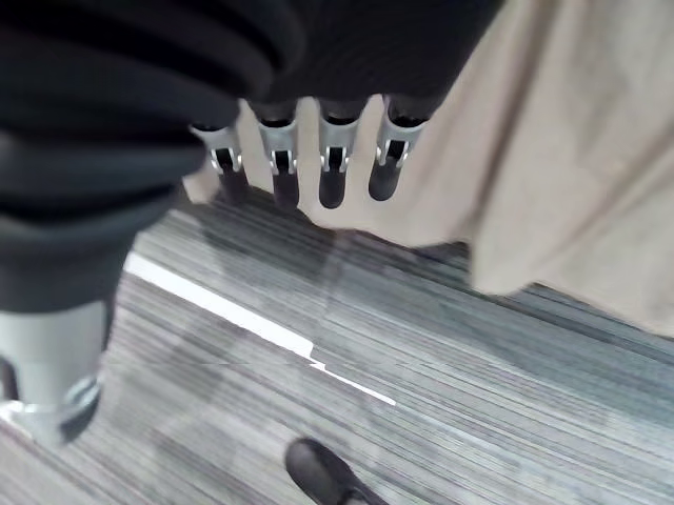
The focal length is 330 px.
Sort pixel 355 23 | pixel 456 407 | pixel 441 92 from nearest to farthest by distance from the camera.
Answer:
1. pixel 355 23
2. pixel 441 92
3. pixel 456 407

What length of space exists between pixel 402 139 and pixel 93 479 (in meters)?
0.640

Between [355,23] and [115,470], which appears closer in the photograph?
[355,23]

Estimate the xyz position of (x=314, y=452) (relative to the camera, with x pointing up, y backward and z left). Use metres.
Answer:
(-0.254, -0.462, 0.021)

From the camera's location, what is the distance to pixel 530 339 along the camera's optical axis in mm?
472

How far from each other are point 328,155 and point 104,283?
4.50 inches

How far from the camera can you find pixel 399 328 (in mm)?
484

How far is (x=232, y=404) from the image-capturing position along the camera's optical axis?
48.9 centimetres

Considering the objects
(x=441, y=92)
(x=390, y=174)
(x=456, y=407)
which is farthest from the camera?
(x=456, y=407)

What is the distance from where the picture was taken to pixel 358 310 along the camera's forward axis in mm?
493

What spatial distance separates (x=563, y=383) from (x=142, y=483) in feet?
2.034

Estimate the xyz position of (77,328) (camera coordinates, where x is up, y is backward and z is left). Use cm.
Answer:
(-1.6, -9.0, 6.9)

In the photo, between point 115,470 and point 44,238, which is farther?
point 115,470

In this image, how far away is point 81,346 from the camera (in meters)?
0.096

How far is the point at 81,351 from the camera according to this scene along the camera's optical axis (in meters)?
0.098

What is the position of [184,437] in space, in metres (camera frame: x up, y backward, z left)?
(-0.245, -0.488, 0.214)

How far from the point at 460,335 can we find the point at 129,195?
484mm

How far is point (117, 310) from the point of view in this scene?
0.530 metres

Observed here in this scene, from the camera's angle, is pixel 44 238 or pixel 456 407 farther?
pixel 456 407

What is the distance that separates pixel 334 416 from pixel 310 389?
50 mm

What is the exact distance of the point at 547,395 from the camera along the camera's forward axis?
45.9cm

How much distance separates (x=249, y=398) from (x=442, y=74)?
496 millimetres

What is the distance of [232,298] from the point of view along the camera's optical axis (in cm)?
51.3
